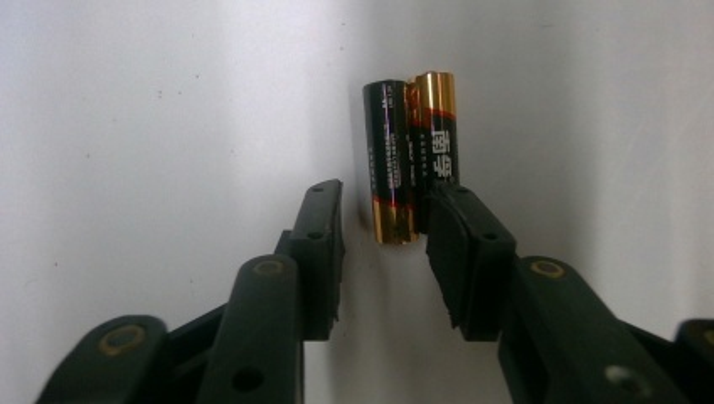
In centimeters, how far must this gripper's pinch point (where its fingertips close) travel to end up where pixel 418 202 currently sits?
1.2

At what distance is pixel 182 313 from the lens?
0.405 ft

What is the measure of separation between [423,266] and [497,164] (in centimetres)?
4.4

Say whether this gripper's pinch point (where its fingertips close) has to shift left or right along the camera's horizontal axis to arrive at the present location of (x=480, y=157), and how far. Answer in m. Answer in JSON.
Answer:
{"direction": "right", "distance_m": 0.034}

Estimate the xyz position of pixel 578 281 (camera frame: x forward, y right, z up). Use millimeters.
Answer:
(66, 40, -15)

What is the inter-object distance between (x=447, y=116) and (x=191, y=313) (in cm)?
10.5

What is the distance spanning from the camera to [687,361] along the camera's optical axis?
2.26 inches

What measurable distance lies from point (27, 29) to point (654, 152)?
209 millimetres

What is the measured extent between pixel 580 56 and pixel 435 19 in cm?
5.1

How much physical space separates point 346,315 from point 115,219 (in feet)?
0.271

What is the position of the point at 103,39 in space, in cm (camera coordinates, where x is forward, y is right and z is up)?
(11.2, -7.8, 5.0)

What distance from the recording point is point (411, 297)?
5.06 inches

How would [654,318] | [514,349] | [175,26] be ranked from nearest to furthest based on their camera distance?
[514,349], [175,26], [654,318]

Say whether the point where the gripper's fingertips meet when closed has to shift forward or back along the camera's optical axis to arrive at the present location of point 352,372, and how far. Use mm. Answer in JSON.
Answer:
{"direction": "forward", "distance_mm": 18}

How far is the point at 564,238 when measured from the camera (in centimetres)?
13.0

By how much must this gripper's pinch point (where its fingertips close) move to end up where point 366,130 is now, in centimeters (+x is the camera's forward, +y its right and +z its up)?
(0.3, -0.6, 2.9)

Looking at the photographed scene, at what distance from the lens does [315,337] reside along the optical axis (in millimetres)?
77

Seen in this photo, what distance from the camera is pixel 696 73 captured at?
4.99 inches

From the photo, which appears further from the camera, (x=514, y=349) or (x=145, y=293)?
(x=145, y=293)

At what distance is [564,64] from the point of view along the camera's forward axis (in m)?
0.123

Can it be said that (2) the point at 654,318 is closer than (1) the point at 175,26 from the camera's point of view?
No

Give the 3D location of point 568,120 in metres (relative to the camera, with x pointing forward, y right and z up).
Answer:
(0.125, 0.073, 0.028)

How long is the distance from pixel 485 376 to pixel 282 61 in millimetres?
131

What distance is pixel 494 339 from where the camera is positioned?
0.079 metres

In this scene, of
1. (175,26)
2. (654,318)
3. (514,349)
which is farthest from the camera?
(654,318)

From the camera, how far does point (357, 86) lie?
0.119 m

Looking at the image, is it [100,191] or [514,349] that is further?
[100,191]
